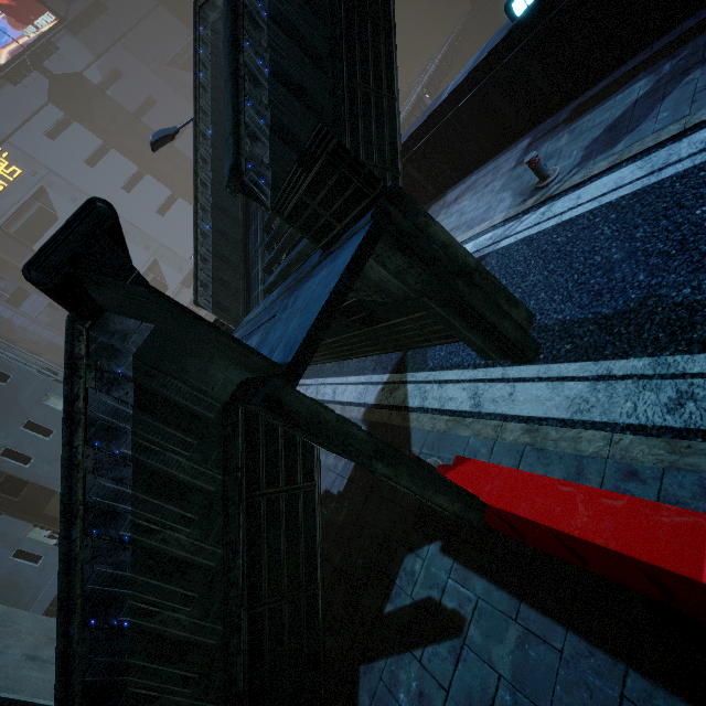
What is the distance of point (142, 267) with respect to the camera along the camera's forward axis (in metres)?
59.7

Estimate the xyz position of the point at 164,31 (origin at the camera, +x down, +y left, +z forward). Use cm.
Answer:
(-5876, 3437, 6450)

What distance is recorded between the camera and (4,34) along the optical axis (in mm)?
53781

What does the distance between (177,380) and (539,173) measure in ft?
24.0

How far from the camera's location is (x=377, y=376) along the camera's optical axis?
26.2ft

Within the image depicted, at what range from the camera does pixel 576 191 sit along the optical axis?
19.5 feet

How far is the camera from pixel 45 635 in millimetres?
10570

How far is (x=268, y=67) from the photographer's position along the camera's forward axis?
2.86 metres

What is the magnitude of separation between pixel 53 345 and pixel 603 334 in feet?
200

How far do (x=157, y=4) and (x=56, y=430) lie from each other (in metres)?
84.2

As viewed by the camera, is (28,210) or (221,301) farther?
(28,210)

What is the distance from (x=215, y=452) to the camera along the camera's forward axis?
2.45m

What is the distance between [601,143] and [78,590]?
861 cm

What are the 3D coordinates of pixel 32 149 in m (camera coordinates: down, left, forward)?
(-31.28, 49.25, 54.25)

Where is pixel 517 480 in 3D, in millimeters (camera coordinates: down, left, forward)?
(1015, -1314, 2812)

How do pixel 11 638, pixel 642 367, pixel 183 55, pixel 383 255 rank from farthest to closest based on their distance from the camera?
pixel 183 55 > pixel 11 638 > pixel 642 367 > pixel 383 255

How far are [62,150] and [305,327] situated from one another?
77728 mm

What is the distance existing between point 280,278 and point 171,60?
8689 centimetres

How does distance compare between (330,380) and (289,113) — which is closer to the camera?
(289,113)

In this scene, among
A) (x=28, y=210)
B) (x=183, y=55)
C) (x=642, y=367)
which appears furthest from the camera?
(x=183, y=55)

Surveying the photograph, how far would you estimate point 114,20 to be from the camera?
60.9m

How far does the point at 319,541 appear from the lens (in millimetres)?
2641

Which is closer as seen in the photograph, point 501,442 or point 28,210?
point 501,442
